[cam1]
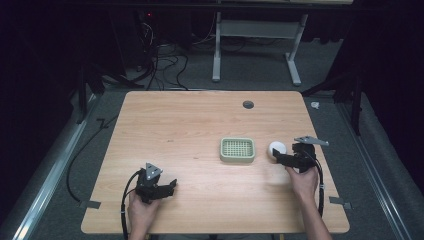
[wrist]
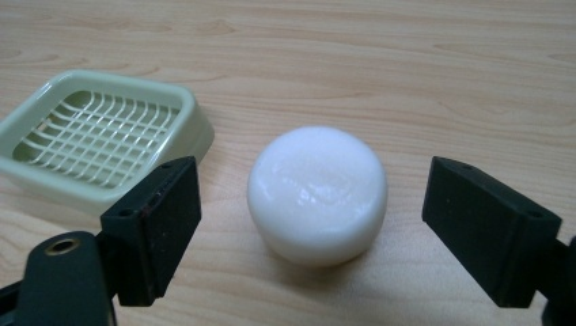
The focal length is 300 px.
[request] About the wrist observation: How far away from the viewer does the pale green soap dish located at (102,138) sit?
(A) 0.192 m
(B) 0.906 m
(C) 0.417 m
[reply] (A)
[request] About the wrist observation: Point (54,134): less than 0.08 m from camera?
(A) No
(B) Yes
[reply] (A)
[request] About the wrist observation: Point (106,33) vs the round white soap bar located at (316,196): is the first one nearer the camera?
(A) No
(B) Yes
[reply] (A)
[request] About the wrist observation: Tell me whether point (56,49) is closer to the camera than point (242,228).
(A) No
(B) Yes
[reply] (A)
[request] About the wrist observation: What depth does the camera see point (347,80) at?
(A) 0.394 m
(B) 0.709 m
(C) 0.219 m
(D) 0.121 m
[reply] (C)
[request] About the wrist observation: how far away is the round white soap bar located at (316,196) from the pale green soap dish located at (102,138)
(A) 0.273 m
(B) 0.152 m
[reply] (B)
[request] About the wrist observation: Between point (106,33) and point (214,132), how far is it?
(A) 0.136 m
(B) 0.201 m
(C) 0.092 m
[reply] (B)
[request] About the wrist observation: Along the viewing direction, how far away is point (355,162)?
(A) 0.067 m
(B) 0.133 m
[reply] (B)
